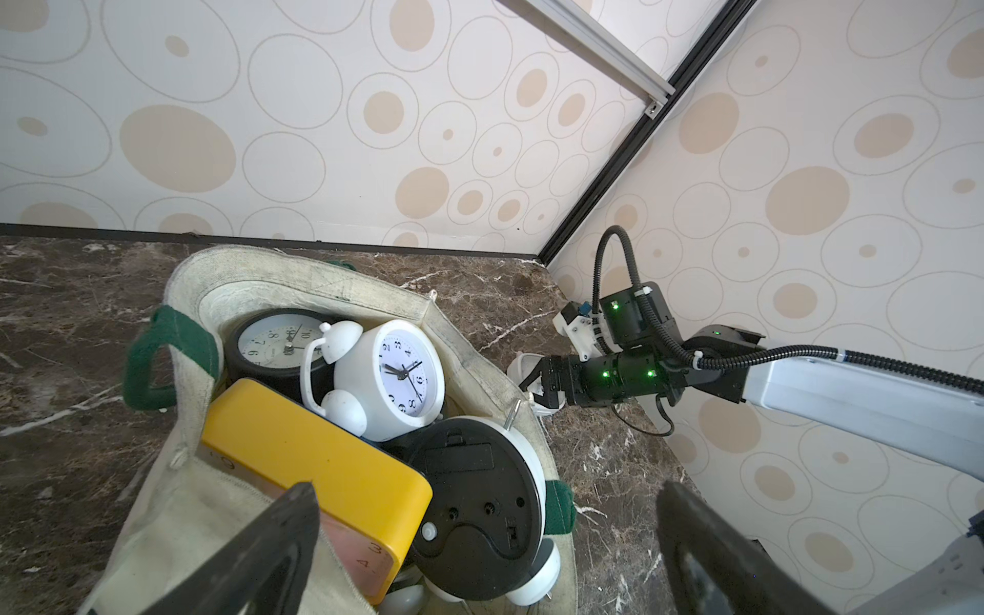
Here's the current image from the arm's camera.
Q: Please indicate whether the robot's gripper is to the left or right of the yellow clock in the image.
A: Right.
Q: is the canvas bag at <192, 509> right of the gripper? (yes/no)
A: No.
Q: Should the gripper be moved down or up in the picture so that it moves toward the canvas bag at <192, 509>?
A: Down.
